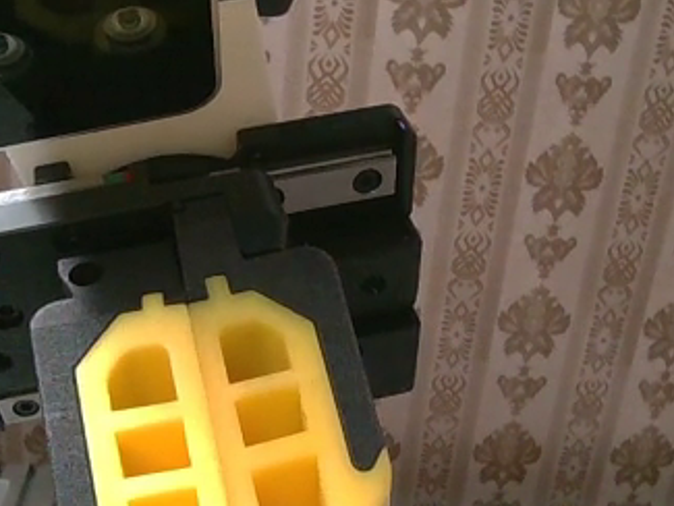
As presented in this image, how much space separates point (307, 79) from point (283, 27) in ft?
0.14

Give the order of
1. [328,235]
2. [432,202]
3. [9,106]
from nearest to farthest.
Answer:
1. [9,106]
2. [328,235]
3. [432,202]

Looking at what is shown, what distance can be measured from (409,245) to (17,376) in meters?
0.09

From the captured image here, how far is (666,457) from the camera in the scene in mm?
822

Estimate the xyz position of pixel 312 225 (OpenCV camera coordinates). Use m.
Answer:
(-0.005, -0.006, 0.170)

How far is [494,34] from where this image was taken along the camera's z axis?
2.207 ft

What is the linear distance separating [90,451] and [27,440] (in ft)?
2.12

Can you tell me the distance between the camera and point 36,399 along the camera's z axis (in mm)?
167

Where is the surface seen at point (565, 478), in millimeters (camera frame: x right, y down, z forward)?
(227, 225, 810)

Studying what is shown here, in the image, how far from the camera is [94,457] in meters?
0.12

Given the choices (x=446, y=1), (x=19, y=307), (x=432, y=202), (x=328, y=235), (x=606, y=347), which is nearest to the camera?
(x=19, y=307)

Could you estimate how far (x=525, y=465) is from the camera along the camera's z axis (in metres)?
0.80

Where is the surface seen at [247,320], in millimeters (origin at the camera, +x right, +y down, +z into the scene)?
(-15, 11, 131)

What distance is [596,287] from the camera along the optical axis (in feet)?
2.47

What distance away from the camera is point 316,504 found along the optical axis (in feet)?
0.40

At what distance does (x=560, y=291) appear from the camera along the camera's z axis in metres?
0.75

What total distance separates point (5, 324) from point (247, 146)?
0.194 feet

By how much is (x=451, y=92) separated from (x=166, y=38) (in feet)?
1.93

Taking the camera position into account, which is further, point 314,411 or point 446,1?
point 446,1

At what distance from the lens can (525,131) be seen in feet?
2.30

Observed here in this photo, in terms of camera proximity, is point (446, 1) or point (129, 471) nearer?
point (129, 471)

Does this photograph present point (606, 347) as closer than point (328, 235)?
No

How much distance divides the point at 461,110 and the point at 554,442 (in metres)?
0.34
